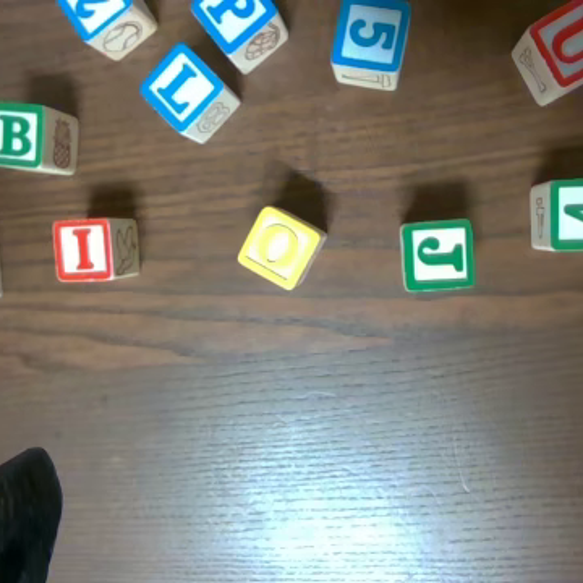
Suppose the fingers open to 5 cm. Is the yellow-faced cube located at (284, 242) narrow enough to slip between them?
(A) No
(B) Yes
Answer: (B)
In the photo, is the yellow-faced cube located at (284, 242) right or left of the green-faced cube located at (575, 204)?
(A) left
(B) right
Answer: (A)
